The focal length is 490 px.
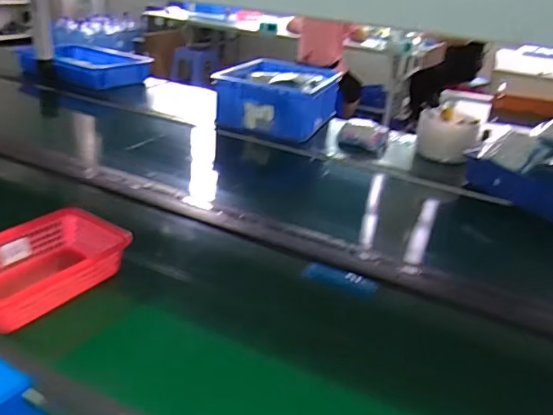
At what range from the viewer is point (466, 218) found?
1421 millimetres

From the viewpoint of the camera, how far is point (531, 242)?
1.32 metres

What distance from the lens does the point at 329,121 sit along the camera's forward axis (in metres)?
1.73

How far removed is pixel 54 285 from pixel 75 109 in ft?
4.39

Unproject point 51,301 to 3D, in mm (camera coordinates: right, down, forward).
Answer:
(-302, 126, 647)

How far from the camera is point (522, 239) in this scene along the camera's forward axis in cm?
132.9

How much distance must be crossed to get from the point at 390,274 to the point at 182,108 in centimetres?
138.1

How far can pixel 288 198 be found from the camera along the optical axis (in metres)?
1.56

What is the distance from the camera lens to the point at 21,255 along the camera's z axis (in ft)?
2.41

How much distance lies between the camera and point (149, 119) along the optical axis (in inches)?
57.94

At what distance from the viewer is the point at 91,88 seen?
5.826ft

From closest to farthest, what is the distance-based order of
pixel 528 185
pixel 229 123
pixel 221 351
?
pixel 221 351, pixel 528 185, pixel 229 123

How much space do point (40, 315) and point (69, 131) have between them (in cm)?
132.5

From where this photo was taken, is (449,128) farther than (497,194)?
Yes

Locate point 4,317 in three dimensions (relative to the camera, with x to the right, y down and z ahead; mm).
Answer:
(-338, 137, 598)

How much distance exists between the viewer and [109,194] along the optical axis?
1.00 m

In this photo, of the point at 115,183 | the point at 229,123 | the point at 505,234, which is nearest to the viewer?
the point at 115,183

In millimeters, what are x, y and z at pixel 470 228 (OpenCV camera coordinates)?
(555, 59, 1417)

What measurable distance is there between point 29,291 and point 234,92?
3.148ft

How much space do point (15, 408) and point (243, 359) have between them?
0.816 ft

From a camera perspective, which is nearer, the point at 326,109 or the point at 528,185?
the point at 528,185

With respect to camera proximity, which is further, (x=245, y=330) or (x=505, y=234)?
(x=505, y=234)

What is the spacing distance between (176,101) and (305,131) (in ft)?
2.50
